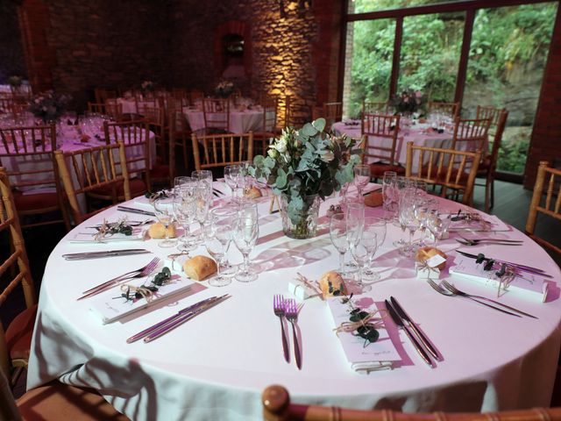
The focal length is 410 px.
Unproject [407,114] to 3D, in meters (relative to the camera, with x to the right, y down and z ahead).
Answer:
(1.52, -1.15, 4.89)

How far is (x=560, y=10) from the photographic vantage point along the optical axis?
16.0ft

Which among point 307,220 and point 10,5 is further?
point 10,5

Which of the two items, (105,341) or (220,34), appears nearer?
(105,341)

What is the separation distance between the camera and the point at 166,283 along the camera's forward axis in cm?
123

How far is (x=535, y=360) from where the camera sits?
0.98 meters

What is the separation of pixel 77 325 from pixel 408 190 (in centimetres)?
130

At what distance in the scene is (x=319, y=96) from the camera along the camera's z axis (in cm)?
741

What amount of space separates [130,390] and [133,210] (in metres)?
1.04

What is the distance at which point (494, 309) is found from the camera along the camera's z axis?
3.69ft

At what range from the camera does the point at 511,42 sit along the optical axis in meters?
5.50

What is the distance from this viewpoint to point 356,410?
0.55 meters

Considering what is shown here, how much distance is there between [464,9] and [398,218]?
5.32m

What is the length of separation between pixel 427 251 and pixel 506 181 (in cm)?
509

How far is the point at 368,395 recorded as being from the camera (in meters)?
0.84

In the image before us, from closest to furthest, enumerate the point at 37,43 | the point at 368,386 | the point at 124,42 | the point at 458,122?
the point at 368,386 → the point at 458,122 → the point at 37,43 → the point at 124,42

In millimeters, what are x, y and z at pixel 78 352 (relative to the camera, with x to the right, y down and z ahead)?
(-531, 372, 1073)

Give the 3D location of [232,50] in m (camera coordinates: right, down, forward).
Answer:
(-1.07, -3.60, 9.19)

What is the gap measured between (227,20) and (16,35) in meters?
4.51

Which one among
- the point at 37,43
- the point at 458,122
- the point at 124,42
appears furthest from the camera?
the point at 124,42

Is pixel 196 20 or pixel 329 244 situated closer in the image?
pixel 329 244

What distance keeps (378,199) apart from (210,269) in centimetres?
98

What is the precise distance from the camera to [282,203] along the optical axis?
1579 mm
